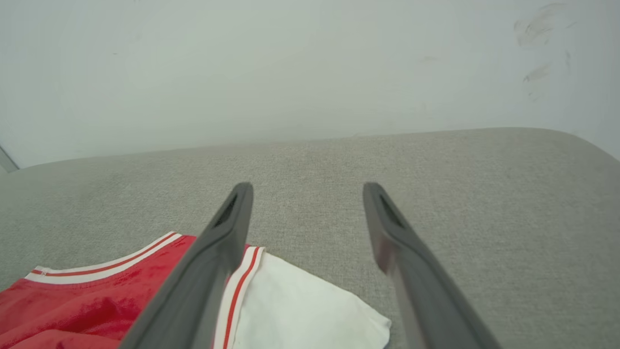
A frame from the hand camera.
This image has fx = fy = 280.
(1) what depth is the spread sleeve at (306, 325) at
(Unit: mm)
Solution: 203 millimeters
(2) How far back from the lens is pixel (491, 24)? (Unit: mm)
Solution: 486 millimeters
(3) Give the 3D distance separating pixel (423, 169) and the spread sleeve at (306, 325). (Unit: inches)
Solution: 9.2 inches
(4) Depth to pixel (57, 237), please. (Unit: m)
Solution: 0.321 meters
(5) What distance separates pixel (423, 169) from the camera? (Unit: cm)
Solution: 34.5 centimeters
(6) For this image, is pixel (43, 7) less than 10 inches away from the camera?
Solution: No
